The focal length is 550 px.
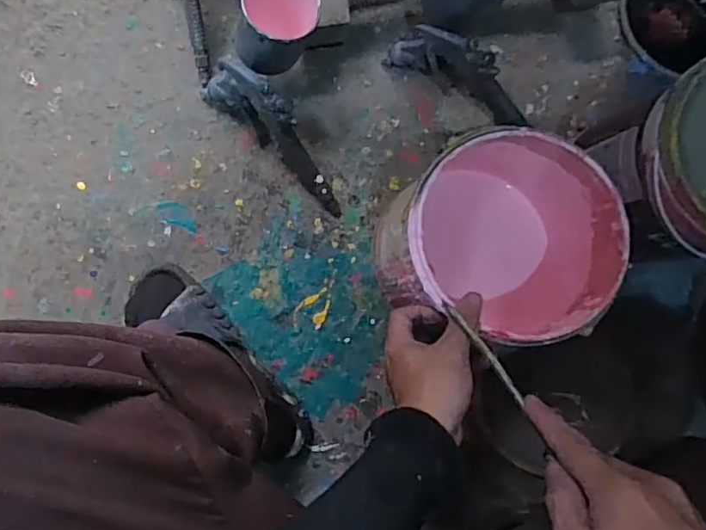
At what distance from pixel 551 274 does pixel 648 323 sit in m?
0.175

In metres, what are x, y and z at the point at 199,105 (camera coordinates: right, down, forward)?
(-0.191, -0.197, 0.646)

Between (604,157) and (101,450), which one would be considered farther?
(604,157)

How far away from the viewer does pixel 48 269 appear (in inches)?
23.59

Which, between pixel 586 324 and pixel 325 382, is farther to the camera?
pixel 325 382

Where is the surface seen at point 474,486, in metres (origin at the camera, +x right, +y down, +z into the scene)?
(0.123, 0.237, 0.639)

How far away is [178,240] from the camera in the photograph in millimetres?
629

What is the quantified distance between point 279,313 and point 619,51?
1.769 ft

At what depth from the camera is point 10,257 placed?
59.4cm

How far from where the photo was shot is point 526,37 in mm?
729

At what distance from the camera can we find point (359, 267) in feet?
2.178

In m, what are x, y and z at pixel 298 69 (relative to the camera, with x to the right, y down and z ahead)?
(-0.072, -0.246, 0.679)

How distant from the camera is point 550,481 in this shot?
35.8 cm

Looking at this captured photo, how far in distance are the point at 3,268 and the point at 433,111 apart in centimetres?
55.4

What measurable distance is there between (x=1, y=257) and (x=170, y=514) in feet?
1.480

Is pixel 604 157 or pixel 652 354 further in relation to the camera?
pixel 652 354

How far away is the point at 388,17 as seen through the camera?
70.0 centimetres

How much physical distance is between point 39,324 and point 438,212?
411 mm

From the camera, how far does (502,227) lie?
2.009 feet

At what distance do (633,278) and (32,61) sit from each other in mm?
773

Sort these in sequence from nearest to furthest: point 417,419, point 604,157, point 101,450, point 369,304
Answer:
point 101,450
point 417,419
point 604,157
point 369,304

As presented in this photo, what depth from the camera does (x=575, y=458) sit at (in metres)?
0.347

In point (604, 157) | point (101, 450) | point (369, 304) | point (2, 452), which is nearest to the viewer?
point (2, 452)
